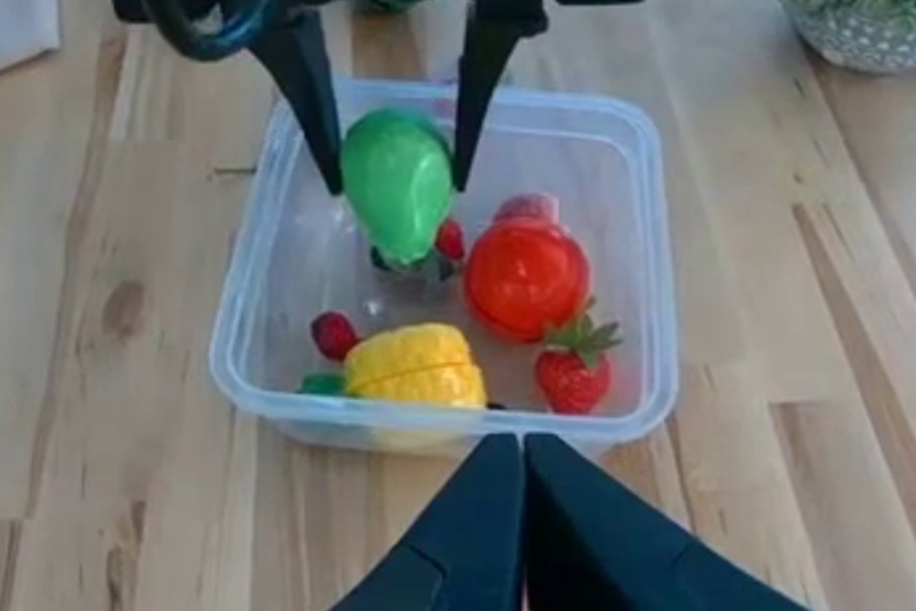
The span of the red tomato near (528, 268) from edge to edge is 5.2 centimeters.
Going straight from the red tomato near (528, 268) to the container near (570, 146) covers 7.2 centimeters.
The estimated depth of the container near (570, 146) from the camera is 39.9 centimeters.
